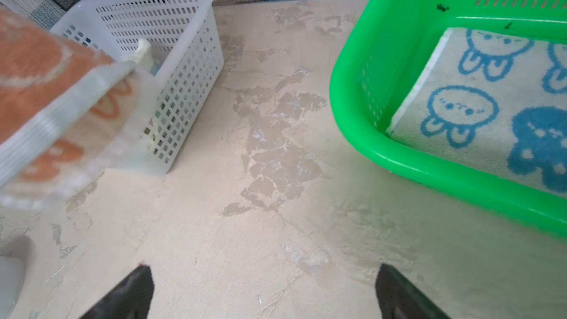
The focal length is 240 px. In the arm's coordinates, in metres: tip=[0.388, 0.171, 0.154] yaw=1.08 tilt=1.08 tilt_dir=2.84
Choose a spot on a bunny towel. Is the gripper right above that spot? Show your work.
Bunny towel: at (500, 112)
Where the gripper would land: (316, 297)
Offset right in the picture ~ 0.173 m
Offset up in the picture ~ 0.118 m
Picture right, in the arm's axes = (cos(yaw), sin(yaw)) = (cos(1.08), sin(1.08)) = (0.471, 0.882)
Picture up, in the arm's axes = (-sin(yaw), cos(yaw)) = (-0.882, 0.471)
Move = offset right * picture right + offset up * picture up = 0.173 * (0.471, 0.882) + 0.118 * (-0.882, 0.471) = (-0.023, 0.208) m
Target = tip + move = (0.388, 0.171) + (-0.023, 0.208) = (0.365, 0.379) m
Length of the move = sqrt((-0.023)**2 + 0.208**2) = 0.209 m
Lined up (within 0.02 m)? 0.209 >= 0.02, so no
